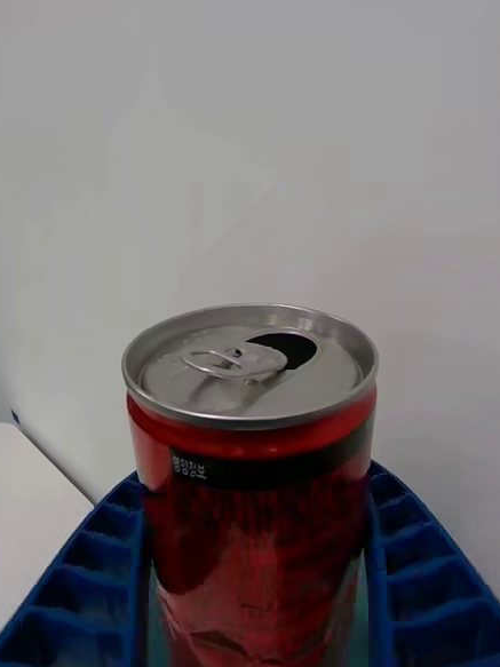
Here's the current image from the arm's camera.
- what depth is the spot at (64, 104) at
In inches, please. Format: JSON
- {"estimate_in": 12.3}
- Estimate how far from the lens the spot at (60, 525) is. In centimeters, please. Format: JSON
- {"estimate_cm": 50.7}
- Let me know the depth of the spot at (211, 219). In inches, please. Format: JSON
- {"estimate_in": 9.7}
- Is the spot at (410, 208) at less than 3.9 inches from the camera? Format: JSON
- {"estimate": false}
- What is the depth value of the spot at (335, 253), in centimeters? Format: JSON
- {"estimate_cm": 20.1}
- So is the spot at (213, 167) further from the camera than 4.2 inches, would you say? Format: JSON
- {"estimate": true}
